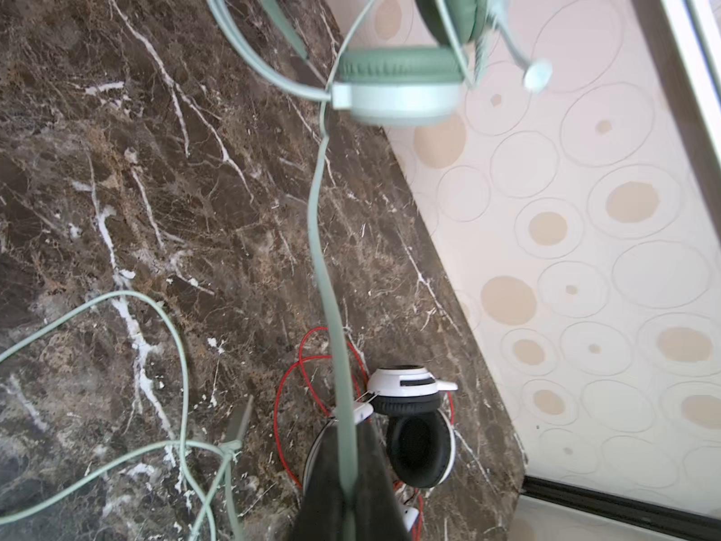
(1) Check whether the distance from the camera to pixel (431, 143) exceeds 120cm. Return a boolean.
Solution: False
(2) I want to know how far pixel (234, 420) is from the camera. Roughly is fine. Tell me briefly.
Solution: Pixel (234, 420) sits about 31cm away.
(3) Can you tell how far the earcup at (400, 86) is from the camera? Roughly is fine. Tell me briefly.
Solution: The depth is 21cm.
(4) Report the depth value at pixel (373, 489). Roughly is fine. Tell me briefly.
Solution: It's 7cm away.
(5) What's the spatial distance between the earcup at (400, 86) and pixel (230, 331)? Roughly is fine. Tell me briefly.
Solution: 28cm
(6) farther from camera: pixel (245, 27) or pixel (230, 331)? Tell me briefly.
Solution: Pixel (245, 27) is further away.
(7) how far is pixel (431, 143) from pixel (191, 189) in real life
Roughly is fine. Tell me briefly.
Solution: About 45cm, straight-line.
